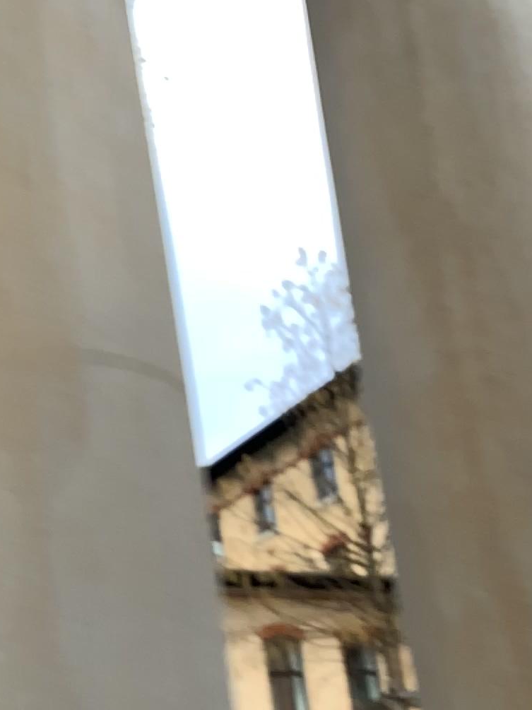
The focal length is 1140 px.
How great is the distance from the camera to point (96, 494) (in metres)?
0.91

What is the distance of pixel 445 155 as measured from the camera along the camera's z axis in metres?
1.54

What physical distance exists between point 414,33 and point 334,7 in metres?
0.17

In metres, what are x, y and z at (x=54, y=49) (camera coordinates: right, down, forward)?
(-0.20, -0.29, 1.11)

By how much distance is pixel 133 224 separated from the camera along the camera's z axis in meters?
1.07

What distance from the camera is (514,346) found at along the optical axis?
1401mm

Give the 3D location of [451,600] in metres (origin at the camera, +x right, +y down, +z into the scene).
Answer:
(0.22, 0.29, 1.35)

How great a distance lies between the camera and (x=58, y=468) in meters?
0.90

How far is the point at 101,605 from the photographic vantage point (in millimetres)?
863

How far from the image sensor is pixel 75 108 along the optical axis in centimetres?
109

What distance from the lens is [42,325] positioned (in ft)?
3.14

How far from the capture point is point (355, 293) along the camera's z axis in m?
1.58

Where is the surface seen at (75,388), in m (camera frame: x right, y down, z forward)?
(-0.16, 0.03, 0.94)
